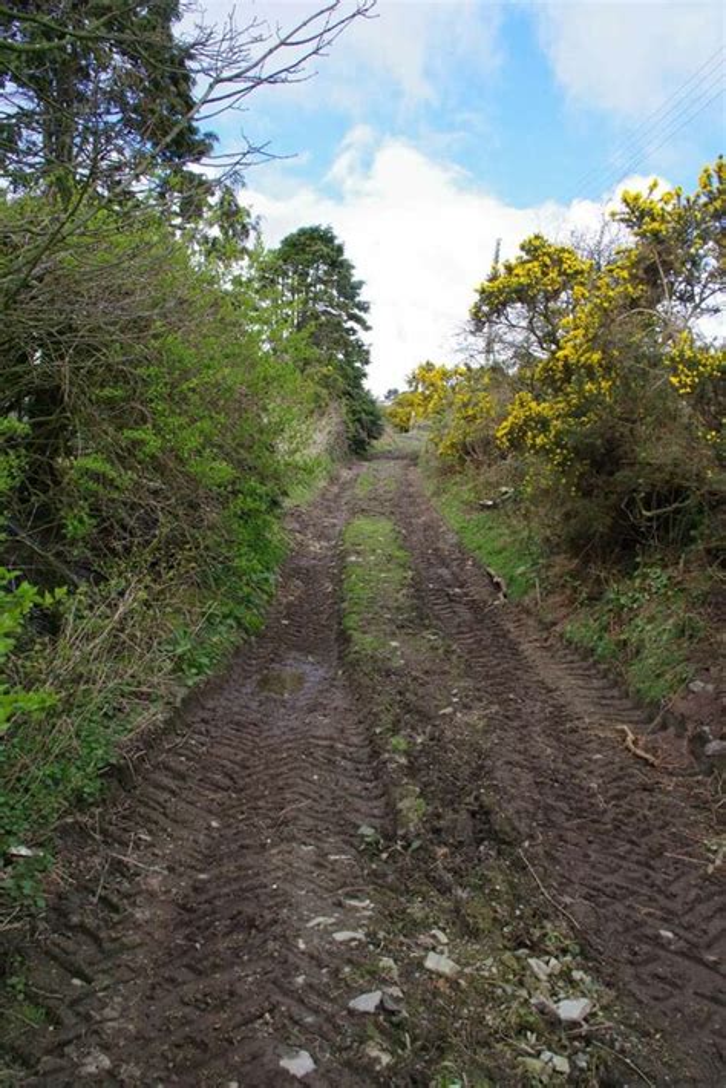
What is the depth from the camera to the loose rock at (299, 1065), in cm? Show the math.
Edges: (282, 1069), (310, 1055)
True size parallel to the image plane ≈ 11.5 cm
Size in pixels = √((310 − 282)² + (1069 − 1055)²) = 31 px
Focal length ≈ 700 px
Depth = focal length × true size ÷ size in pixels = 700 × 11.5 ÷ 31 = 259.7 cm
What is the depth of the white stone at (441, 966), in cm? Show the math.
Edges: (424, 958), (459, 971)
True size parallel to the image plane ≈ 16.5 cm
Size in pixels = √((459 − 424)² + (971 − 958)²) = 37 px
Depth = focal length × true size ÷ size in pixels = 700 × 16.5 ÷ 37 = 312.2 cm
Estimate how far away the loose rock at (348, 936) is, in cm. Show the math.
Edges: (332, 937), (365, 935)
True size parallel to the image plane ≈ 15.7 cm
Size in pixels = √((365 − 332)² + (937 − 935)²) = 33 px
Depth = focal length × true size ÷ size in pixels = 700 × 15.7 ÷ 33 = 333.0 cm
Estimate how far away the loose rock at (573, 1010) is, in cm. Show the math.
Edges: (554, 1009), (591, 1009)
True size parallel to the image plane ≈ 15.8 cm
Size in pixels = 591 − 554 = 37 px
Depth = focal length × true size ÷ size in pixels = 700 × 15.8 ÷ 37 = 298.9 cm
